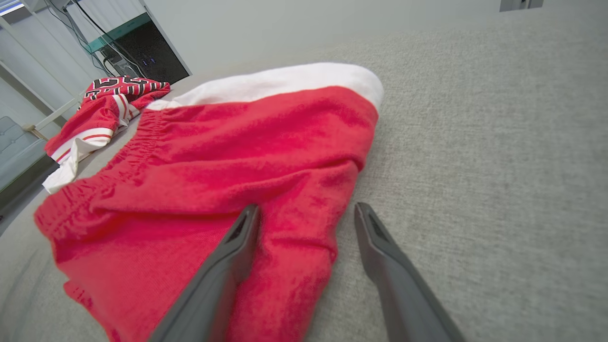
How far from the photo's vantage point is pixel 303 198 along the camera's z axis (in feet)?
0.292

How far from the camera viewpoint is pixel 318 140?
100 mm

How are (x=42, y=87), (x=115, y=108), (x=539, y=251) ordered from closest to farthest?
(x=539, y=251) → (x=115, y=108) → (x=42, y=87)

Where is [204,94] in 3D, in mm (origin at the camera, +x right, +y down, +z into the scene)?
(-54, -42, 131)

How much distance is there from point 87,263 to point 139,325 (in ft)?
0.134

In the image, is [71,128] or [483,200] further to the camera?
[71,128]

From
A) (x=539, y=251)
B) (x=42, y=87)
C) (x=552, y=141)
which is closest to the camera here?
(x=539, y=251)

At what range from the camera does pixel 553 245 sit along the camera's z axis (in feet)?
0.242

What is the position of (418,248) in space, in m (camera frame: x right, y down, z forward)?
(0.043, 0.029, 0.088)

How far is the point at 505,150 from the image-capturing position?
103 mm

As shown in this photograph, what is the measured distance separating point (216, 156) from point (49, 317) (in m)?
0.155

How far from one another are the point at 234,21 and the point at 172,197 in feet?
2.330

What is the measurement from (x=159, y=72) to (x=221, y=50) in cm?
80.5

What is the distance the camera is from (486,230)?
3.31 inches

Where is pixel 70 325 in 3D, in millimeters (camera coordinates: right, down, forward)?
(-133, 89, 127)

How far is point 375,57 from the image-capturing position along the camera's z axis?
211mm

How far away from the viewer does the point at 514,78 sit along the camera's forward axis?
134 millimetres

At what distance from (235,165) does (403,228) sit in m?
0.075

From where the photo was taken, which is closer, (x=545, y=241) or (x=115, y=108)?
(x=545, y=241)

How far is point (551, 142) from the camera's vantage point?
9.8 centimetres

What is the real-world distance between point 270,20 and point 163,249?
65.8 centimetres

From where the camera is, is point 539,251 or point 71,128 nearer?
point 539,251

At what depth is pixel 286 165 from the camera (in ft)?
0.320
